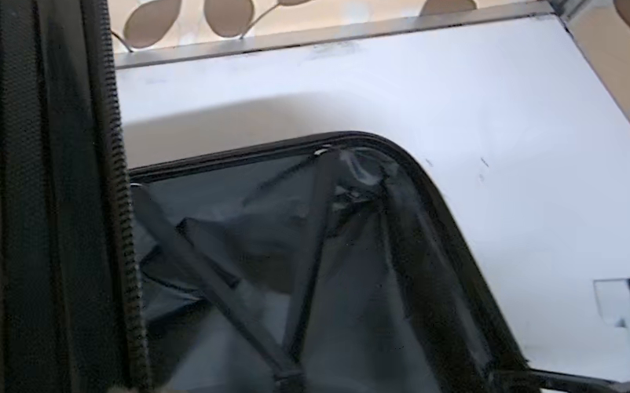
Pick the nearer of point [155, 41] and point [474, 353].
Point [474, 353].
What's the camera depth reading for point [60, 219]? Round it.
11 centimetres.
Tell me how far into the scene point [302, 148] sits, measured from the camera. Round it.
50 centimetres.
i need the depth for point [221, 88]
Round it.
67 centimetres.
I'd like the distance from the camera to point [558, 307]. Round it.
70 centimetres.
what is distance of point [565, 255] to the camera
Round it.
73 centimetres.
